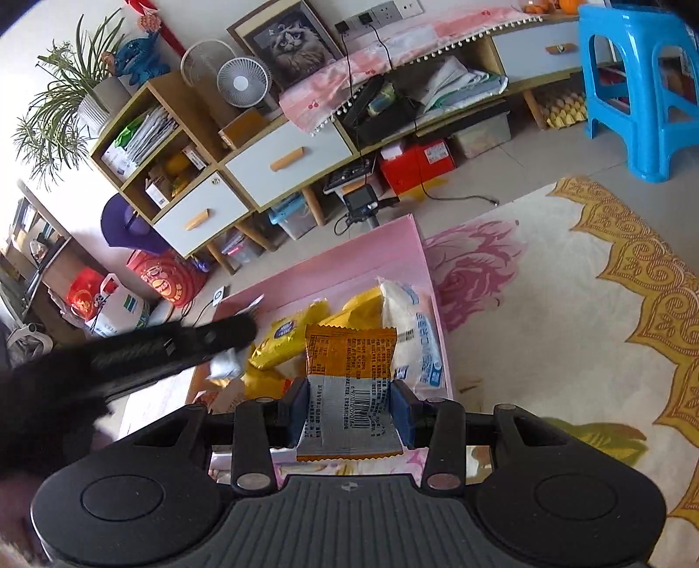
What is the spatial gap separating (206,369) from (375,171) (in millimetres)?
883

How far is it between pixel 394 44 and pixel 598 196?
81.6cm

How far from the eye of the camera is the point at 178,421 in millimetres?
79

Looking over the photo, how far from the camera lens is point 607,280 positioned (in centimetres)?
19.1

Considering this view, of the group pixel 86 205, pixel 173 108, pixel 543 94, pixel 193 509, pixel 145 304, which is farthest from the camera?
pixel 145 304

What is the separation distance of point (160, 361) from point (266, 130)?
36.86 inches

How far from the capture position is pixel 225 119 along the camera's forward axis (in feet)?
2.972

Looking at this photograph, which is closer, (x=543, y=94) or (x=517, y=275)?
(x=517, y=275)

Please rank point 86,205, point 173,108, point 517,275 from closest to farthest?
point 517,275
point 173,108
point 86,205

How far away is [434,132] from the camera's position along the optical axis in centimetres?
87.4

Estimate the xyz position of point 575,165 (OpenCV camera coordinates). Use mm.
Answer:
(646, -414, 704)

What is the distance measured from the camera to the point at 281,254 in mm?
1189

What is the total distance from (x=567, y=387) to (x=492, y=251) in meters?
0.142

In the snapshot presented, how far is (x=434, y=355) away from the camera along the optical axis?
8.23 inches

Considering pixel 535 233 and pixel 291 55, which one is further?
pixel 291 55

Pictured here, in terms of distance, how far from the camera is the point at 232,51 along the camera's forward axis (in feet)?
2.646

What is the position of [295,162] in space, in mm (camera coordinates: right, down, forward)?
(-176, -457, 935)

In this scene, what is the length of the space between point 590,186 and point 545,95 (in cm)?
98.5

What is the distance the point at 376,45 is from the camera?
2.401ft

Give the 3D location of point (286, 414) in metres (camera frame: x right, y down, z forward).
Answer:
(-0.020, 0.033, 0.097)

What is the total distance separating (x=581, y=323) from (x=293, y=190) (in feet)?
3.210

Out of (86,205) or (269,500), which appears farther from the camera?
(86,205)

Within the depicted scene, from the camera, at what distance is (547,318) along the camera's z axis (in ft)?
0.672
